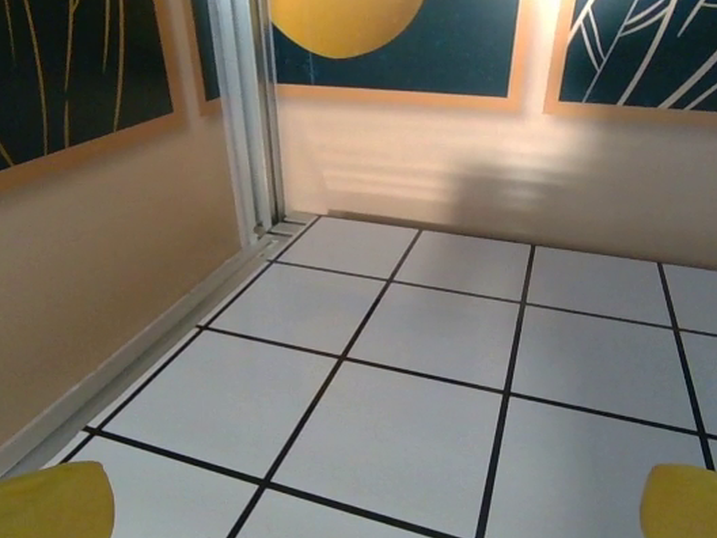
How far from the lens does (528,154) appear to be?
0.47 m

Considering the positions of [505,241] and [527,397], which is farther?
[505,241]

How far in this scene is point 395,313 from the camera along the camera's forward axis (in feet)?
1.22

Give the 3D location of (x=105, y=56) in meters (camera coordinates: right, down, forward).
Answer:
(-0.172, -0.144, 0.372)

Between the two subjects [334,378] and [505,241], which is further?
[505,241]

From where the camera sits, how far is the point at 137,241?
413mm

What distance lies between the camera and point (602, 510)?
229 millimetres

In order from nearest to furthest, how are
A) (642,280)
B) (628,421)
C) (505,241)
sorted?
1. (628,421)
2. (642,280)
3. (505,241)

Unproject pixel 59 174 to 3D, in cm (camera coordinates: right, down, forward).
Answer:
(-19.0, -6.0, 34.5)

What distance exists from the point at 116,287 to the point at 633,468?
35.0 cm

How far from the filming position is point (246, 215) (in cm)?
54.8

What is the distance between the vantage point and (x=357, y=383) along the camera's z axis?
0.31 m

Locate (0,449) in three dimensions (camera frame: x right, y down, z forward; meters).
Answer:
(-0.213, 0.107, 0.315)

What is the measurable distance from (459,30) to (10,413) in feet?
1.40

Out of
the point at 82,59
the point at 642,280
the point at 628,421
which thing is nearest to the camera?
the point at 628,421

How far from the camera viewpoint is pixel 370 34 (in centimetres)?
47.3

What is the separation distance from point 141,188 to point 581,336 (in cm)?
33.5

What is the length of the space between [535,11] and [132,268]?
14.48 inches

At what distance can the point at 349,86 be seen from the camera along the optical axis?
0.50 meters

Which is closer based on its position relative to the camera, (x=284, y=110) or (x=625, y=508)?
(x=625, y=508)

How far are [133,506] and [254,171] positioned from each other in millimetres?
366

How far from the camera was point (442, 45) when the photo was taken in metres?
0.46

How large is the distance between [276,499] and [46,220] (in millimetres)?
229
